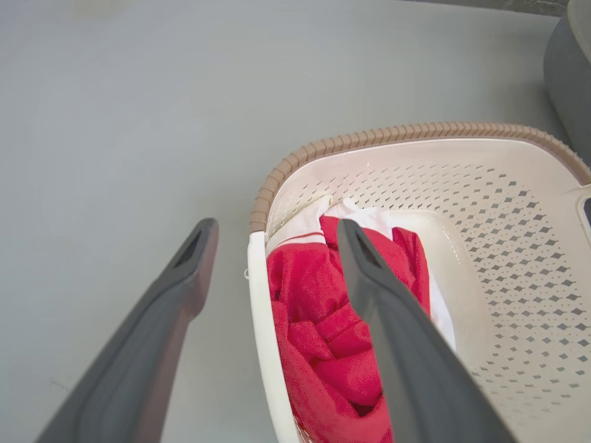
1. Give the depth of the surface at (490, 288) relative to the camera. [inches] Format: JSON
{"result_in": 11.9}
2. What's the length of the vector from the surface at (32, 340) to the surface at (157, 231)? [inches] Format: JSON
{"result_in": 5.5}
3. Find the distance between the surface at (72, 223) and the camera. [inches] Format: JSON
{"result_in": 10.4}
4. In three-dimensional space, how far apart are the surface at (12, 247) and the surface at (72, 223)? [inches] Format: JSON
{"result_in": 2.2}
